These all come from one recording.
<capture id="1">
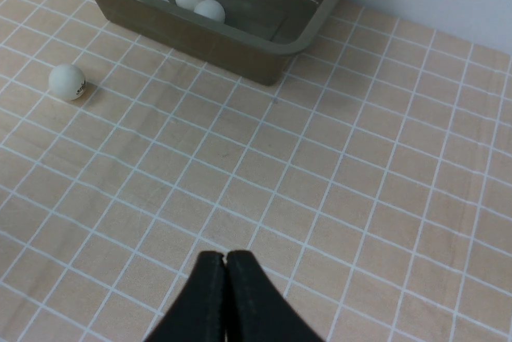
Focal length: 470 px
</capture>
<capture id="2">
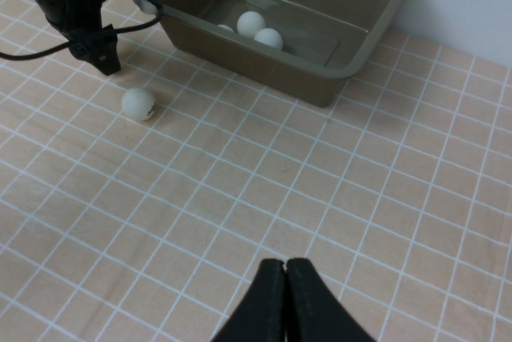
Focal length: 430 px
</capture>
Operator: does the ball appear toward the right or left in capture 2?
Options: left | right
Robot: left
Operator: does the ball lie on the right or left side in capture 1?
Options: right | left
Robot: left
